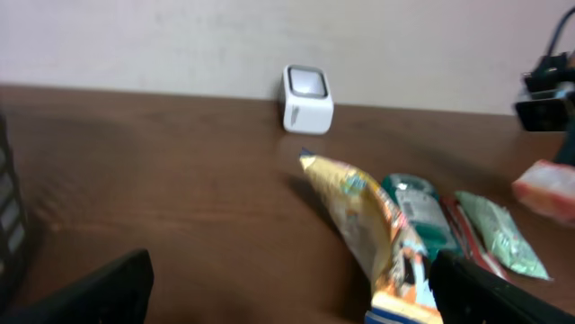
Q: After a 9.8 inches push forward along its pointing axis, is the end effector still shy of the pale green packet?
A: no
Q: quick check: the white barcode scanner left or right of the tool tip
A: right
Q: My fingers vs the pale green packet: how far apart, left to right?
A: right: 10.0 inches
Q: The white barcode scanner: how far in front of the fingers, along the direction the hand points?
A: 17.0 inches
